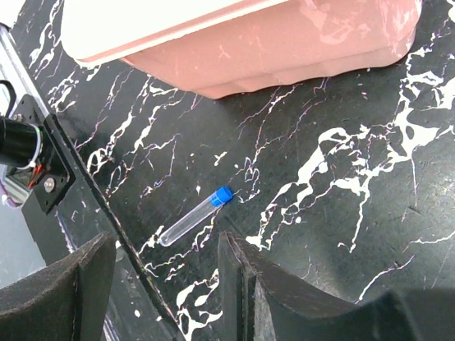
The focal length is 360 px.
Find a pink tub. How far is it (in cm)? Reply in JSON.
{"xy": [222, 45], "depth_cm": 21.3}
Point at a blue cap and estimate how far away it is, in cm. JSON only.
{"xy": [222, 195], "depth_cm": 30.3}
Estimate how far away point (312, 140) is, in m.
0.272
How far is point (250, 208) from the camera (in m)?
0.296
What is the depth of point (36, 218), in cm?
48.6
